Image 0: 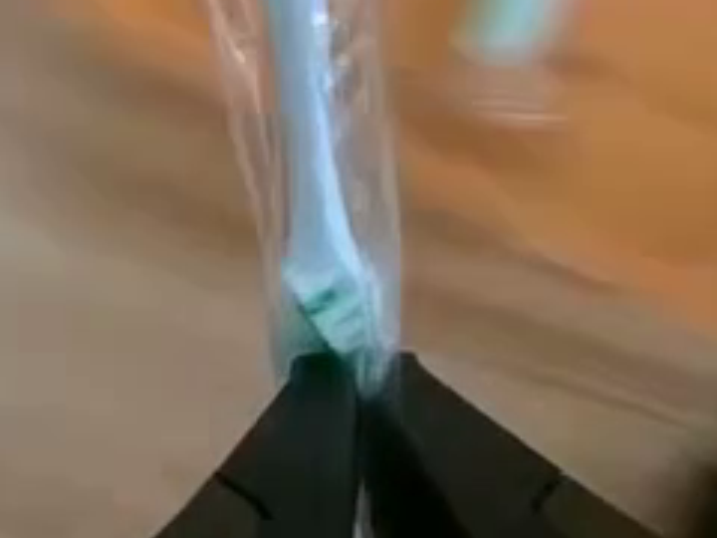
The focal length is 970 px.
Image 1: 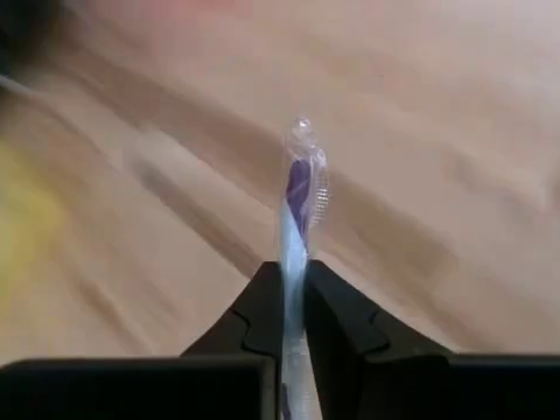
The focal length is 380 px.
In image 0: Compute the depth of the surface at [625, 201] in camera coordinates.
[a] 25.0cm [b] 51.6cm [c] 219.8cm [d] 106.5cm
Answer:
a
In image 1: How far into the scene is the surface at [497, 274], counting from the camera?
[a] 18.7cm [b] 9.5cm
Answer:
a
